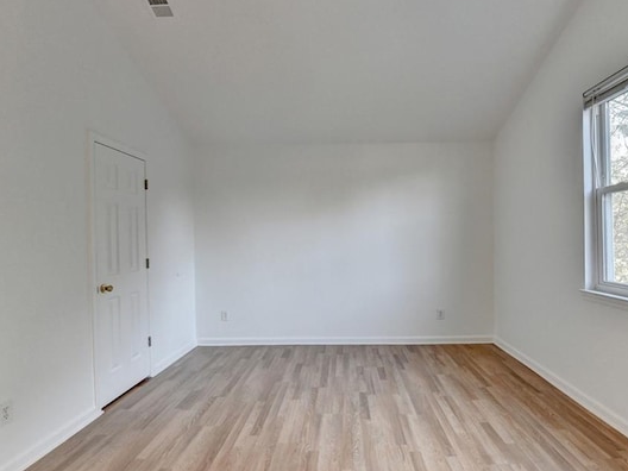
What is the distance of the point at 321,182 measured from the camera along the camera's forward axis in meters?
4.28

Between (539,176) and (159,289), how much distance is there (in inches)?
149

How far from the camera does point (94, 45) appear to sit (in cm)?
268

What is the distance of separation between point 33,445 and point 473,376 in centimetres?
325

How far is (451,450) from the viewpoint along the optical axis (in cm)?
207

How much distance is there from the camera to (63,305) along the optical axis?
2398 millimetres

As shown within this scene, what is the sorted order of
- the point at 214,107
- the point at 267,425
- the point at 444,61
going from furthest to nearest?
the point at 214,107, the point at 444,61, the point at 267,425

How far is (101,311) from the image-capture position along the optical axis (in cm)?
276

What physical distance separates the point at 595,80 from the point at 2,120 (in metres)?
3.78

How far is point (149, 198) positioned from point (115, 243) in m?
0.67

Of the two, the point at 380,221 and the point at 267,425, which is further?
the point at 380,221

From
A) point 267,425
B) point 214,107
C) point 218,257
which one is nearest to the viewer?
point 267,425

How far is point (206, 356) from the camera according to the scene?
3961 mm

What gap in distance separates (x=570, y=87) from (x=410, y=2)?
1418 mm

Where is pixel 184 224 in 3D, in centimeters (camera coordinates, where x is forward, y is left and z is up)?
(416, 151, 13)

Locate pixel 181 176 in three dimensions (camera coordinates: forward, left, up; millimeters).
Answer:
(4094, 1524, 679)

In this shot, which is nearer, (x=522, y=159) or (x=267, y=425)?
(x=267, y=425)

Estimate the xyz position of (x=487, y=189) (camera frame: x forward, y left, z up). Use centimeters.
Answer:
(417, -207, 55)

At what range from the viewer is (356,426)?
7.78 ft

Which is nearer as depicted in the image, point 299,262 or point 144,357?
point 144,357

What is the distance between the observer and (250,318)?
14.2 ft

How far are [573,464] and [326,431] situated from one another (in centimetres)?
140

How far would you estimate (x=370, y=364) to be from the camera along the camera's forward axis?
3.56m
